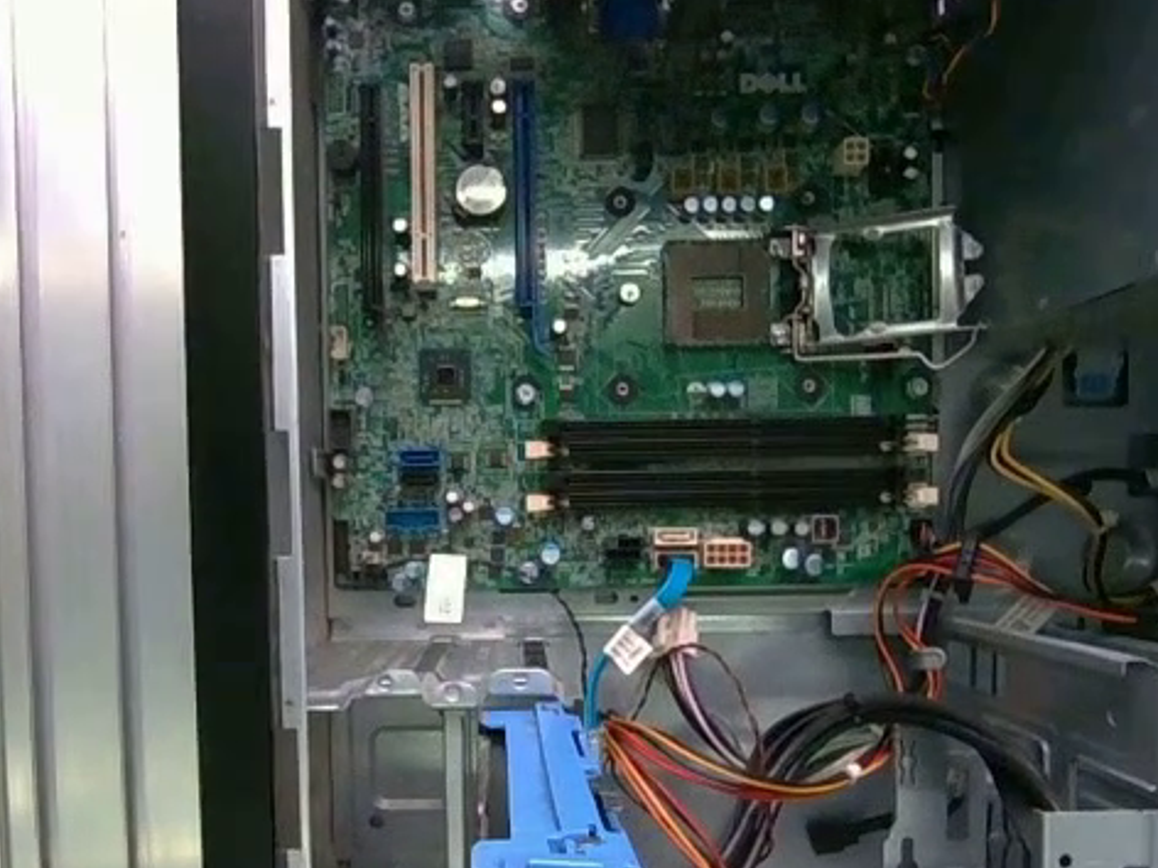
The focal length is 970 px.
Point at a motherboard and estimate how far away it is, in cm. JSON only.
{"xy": [580, 190], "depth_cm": 38.9}
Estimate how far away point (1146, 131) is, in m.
0.27
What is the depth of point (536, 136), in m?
0.39
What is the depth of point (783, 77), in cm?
38.3
